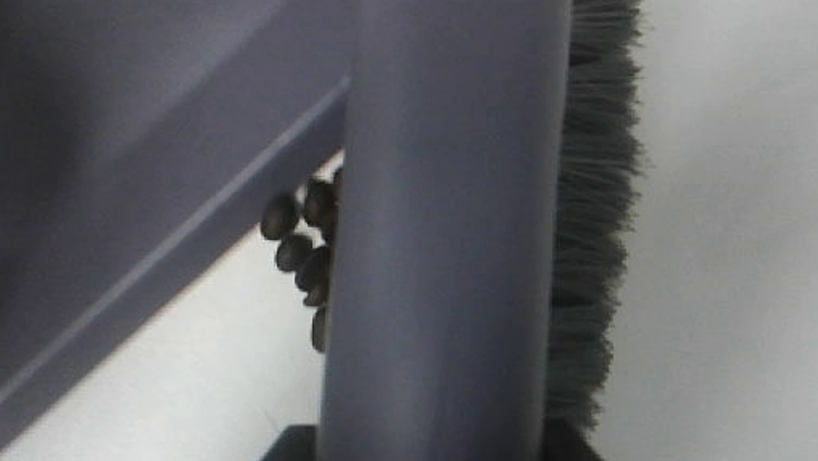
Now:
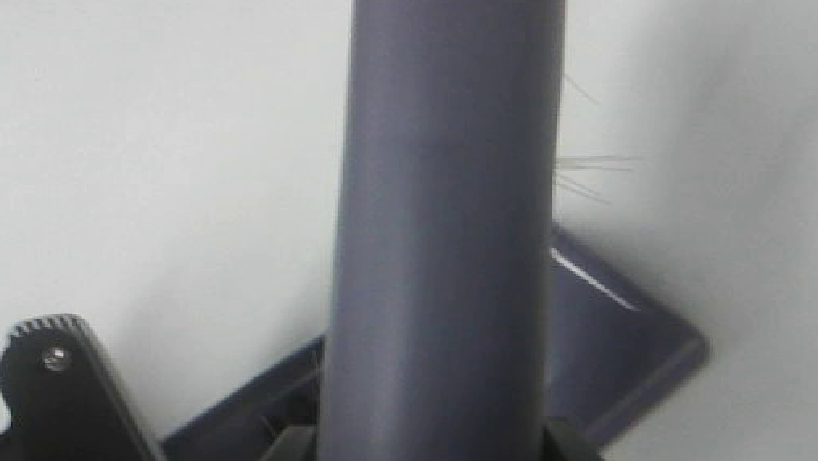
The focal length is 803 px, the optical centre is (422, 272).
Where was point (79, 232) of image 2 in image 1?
out of view
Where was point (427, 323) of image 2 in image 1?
moved
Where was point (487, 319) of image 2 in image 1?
moved
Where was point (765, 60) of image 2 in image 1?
out of view
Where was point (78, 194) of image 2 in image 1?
out of view
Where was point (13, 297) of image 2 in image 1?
out of view
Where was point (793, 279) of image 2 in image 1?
out of view
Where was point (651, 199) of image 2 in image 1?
out of view
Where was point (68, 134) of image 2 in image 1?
out of view
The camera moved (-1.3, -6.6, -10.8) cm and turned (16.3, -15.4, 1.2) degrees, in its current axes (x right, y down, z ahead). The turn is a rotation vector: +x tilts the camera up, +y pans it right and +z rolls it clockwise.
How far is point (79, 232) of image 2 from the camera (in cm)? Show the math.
In image 1: out of view, so can't triangulate
Estimated depth ~ 36.9 cm
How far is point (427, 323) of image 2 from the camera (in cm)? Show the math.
In image 1: it moved, so can't triangulate
Estimated depth ~ 8.8 cm
